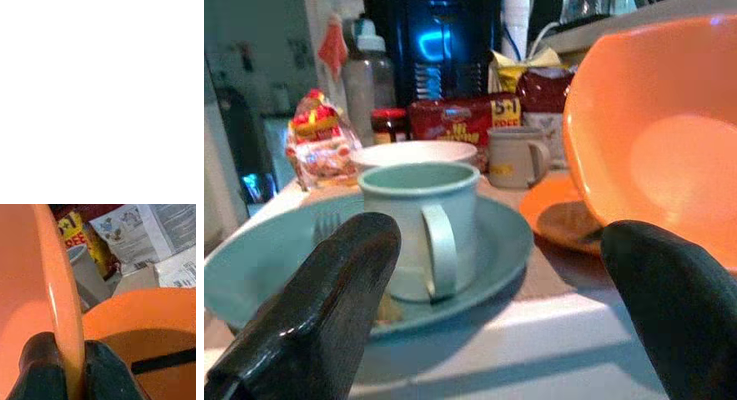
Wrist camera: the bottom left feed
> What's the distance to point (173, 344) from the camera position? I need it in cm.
25.7 cm
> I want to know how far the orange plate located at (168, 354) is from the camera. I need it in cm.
25.0 cm
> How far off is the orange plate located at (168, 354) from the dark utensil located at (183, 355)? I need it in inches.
0.5 in
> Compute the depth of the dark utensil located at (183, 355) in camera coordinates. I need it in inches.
9.5 in
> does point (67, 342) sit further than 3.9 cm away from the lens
yes
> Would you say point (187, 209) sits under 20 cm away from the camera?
no
